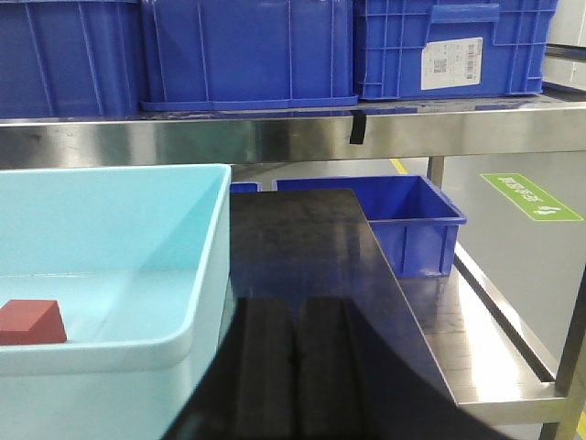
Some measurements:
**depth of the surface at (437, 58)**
73.7 centimetres

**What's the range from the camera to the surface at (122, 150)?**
57.6 centimetres

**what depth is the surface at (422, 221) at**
117.9 centimetres

